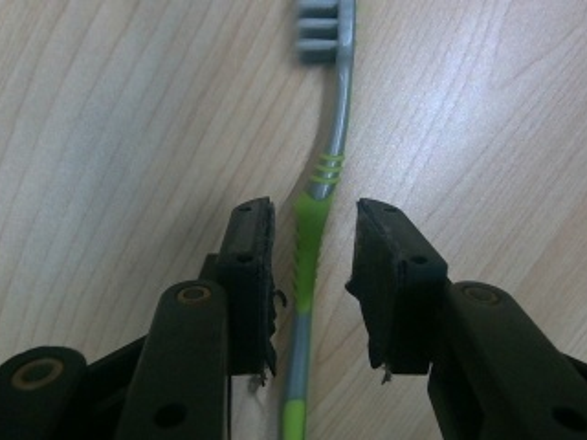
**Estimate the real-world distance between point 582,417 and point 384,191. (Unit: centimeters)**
approx. 9.1 centimeters

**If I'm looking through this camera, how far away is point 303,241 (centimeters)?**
approx. 13.0 centimeters

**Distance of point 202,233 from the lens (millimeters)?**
approx. 132 millimeters

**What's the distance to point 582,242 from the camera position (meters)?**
approx. 0.140 meters

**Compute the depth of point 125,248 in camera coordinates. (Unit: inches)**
approx. 5.2 inches

